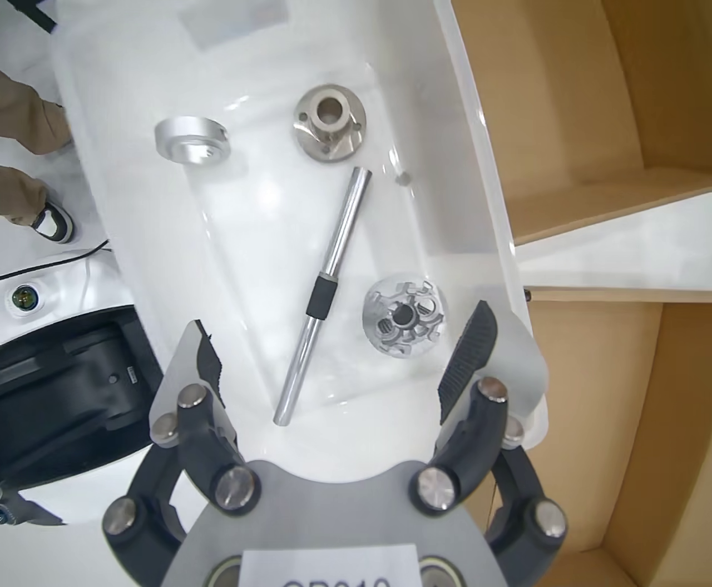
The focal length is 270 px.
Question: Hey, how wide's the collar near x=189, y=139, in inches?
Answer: 1.8

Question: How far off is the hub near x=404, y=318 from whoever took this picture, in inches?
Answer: 6.5

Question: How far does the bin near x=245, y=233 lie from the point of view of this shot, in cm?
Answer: 22.0

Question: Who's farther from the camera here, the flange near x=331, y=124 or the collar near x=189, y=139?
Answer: flange

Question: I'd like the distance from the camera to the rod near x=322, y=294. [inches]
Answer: 8.4

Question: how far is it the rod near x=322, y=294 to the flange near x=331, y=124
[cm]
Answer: 13.2

